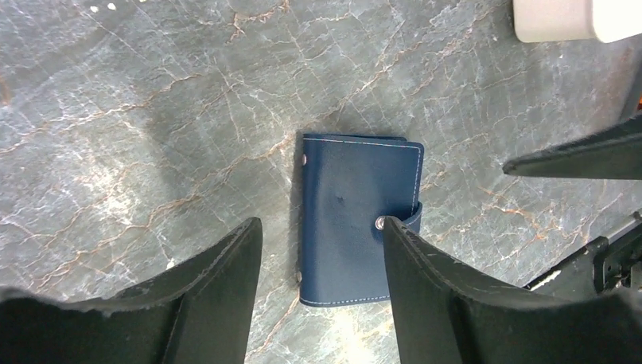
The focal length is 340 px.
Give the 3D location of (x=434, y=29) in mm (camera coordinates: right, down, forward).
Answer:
(77, -103, 231)

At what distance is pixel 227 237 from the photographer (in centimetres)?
11.9

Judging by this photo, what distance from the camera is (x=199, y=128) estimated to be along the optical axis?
18.5cm

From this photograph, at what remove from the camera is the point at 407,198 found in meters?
0.22

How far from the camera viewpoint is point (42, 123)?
15.8 cm

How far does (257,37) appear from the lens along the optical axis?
0.19 m

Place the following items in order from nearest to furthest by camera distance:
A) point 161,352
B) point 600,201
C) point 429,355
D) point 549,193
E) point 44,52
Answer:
point 161,352
point 429,355
point 44,52
point 549,193
point 600,201

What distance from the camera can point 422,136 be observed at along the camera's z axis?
9.54 inches

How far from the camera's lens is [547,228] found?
0.32 metres

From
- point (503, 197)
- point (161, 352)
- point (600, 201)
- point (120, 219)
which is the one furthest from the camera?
point (600, 201)

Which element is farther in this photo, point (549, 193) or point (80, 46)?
point (549, 193)

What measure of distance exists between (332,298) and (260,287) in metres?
0.04

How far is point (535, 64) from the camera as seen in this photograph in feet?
0.90

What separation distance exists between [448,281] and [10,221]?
19.1 cm

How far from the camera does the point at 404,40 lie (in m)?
0.22

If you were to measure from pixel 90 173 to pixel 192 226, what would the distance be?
0.06m

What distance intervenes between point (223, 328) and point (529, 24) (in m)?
0.28

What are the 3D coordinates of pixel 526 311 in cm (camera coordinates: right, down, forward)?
(2.7, 1.7, 4.4)

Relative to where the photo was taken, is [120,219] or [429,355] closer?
[429,355]

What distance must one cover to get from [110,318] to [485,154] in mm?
276

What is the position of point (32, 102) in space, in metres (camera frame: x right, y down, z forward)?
(-0.130, -0.036, 0.156)

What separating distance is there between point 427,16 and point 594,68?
7.54 inches

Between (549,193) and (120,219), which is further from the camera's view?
(549,193)
